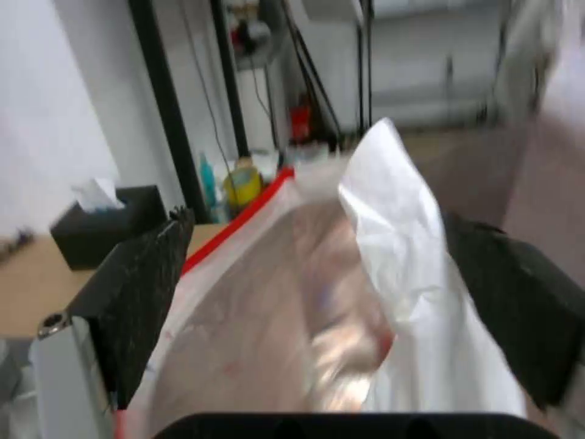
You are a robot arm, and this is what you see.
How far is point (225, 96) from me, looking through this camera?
1.32m.
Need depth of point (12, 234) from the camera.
0.82m.
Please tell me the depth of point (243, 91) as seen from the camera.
1.66m.
